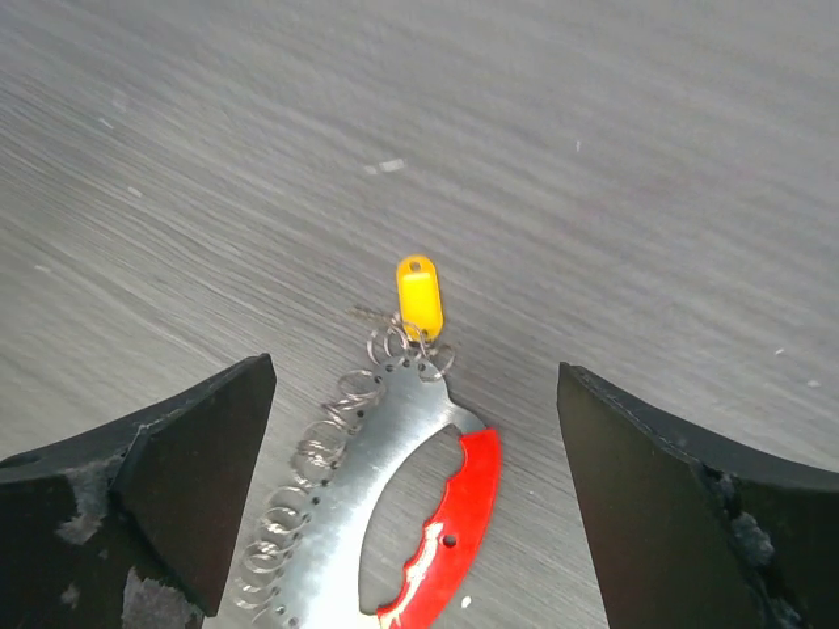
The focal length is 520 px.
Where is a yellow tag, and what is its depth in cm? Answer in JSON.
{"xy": [421, 304], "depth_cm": 28.0}
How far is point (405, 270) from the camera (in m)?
0.288
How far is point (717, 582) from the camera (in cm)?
7.1
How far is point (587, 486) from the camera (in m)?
0.123
